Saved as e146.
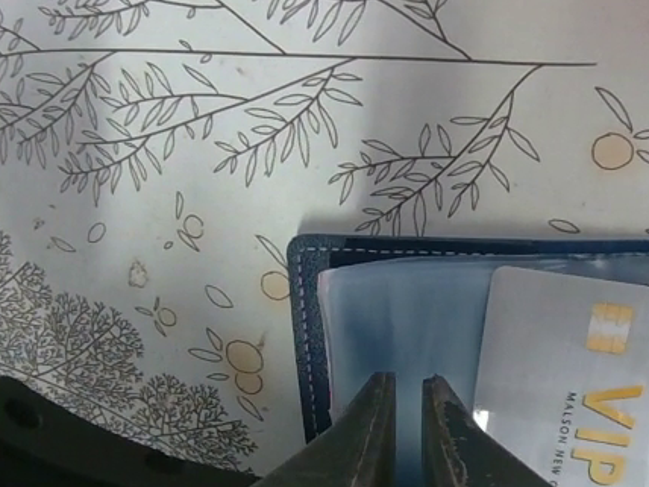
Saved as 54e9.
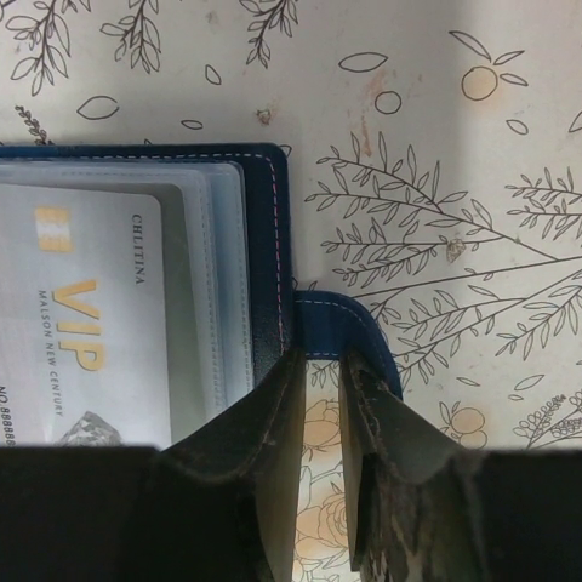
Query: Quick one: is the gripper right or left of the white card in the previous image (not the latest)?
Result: left
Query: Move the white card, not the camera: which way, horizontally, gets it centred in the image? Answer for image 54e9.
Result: right
